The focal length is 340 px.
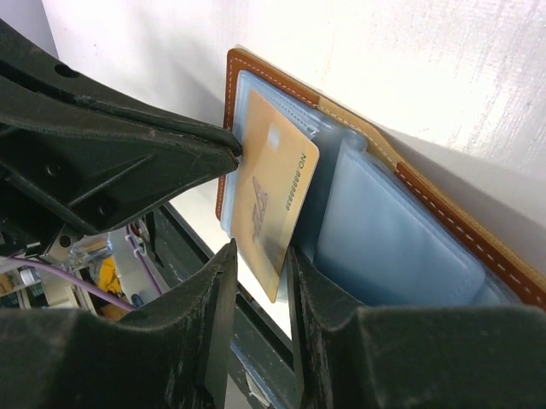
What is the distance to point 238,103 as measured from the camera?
15.6 cm

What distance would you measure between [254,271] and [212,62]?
11.0 centimetres

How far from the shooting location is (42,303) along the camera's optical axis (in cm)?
236.2

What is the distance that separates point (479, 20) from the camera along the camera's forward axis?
0.08 metres

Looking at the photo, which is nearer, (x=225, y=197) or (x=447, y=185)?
(x=447, y=185)

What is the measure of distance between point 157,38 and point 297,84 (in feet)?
0.45

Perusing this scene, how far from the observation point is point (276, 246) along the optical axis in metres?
0.15

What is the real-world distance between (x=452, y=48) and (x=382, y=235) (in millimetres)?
53

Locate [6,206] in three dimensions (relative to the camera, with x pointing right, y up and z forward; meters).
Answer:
(-0.118, 0.000, 0.145)

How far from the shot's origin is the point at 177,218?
1.051 ft

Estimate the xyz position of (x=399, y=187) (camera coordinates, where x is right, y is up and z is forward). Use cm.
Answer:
(3.6, 0.6, 9.8)

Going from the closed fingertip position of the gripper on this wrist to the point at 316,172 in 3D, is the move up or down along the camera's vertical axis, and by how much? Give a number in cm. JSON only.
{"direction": "up", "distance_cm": 3.2}

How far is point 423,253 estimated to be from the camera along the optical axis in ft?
0.30

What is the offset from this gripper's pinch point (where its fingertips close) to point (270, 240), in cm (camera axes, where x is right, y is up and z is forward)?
(0.4, 0.4, 0.1)

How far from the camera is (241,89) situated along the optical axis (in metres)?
0.15

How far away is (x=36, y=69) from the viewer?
0.446 ft

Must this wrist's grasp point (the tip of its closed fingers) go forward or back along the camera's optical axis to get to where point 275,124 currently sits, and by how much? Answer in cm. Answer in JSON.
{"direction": "back", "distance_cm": 1.8}

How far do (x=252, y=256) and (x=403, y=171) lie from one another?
92 mm

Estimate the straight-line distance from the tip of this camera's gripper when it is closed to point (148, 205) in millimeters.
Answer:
63

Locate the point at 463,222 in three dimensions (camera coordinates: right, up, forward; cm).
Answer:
(5.2, -0.5, 9.2)

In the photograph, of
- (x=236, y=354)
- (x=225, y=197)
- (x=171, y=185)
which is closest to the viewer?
(x=171, y=185)

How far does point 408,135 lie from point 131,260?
60.1 cm

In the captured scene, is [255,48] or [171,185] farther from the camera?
[171,185]

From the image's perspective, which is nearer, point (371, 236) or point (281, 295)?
point (371, 236)

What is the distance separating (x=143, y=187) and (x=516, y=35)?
0.493 feet

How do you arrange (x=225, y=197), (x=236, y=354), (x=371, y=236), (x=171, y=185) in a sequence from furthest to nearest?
(x=236, y=354)
(x=225, y=197)
(x=171, y=185)
(x=371, y=236)

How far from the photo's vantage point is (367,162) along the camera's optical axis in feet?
0.34
